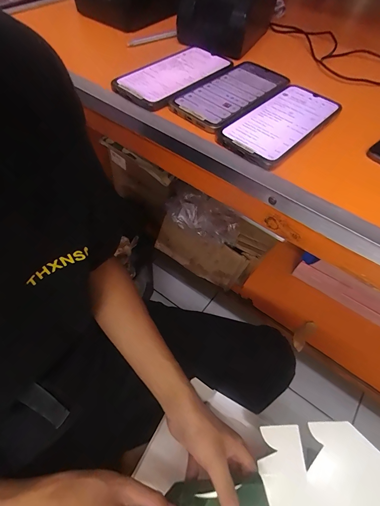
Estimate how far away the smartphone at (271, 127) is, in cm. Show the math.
Opposite edges: (217, 139), (341, 106)
True size across the view ≈ 15.3 cm
Size in pixels = √((341 − 217)² + (139 − 106)²) = 128 px
Focal length ≈ 290 px
Distance from the camera = focal length × true size / size in pixels = 290 × 15.3 / 128 = 34.7 cm
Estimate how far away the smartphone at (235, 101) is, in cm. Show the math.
Opposite edges: (169, 106), (289, 81)
True size across the view ≈ 15.9 cm
Size in pixels = √((289 − 169)² + (106 − 81)²) = 123 px
Distance from the camera = focal length × true size / size in pixels = 290 × 15.9 / 123 = 37.5 cm
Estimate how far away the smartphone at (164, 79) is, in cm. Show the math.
Opposite edges: (124, 97), (222, 57)
True size across the view ≈ 14.4 cm
Size in pixels = √((222 − 124)² + (97 − 57)²) = 106 px
Distance from the camera = focal length × true size / size in pixels = 290 × 14.4 / 106 = 39.4 cm
